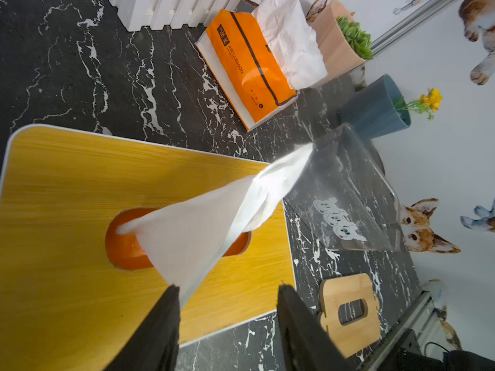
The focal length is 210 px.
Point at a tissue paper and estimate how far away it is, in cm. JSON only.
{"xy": [290, 36], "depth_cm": 30.5}
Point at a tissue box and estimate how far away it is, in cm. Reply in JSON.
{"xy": [231, 44], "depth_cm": 30.7}
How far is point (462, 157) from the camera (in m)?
0.562
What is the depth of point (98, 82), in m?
0.242
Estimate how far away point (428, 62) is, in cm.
61.8
